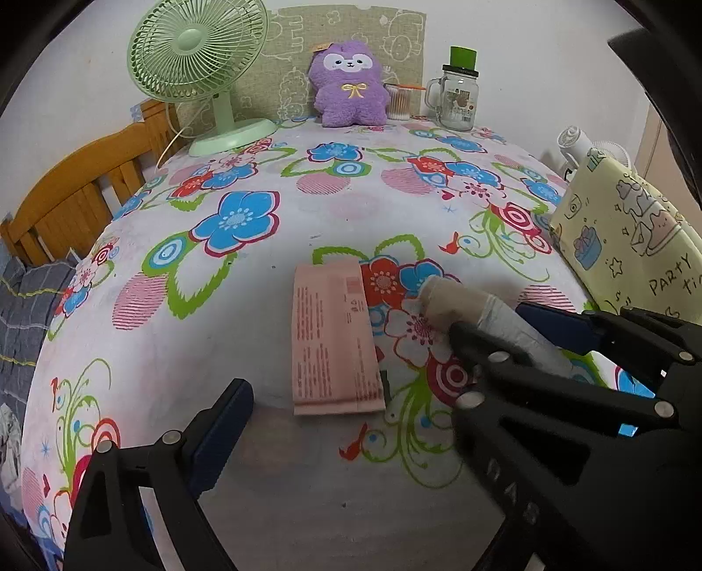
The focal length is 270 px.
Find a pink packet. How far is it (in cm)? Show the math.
Location: (334, 363)
Edge pixels: (292, 341), (372, 335)
Span in pixels = √((372 − 292)² + (341 − 335)²) = 80 px
True span ≈ 3.7 cm
Distance = focal length × true span ÷ span in pixels = 270 × 3.7 ÷ 80 = 12.5 cm
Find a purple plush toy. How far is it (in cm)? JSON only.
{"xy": [345, 74], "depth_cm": 34.0}
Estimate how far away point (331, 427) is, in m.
0.107
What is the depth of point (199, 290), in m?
0.156
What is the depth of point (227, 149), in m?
0.349
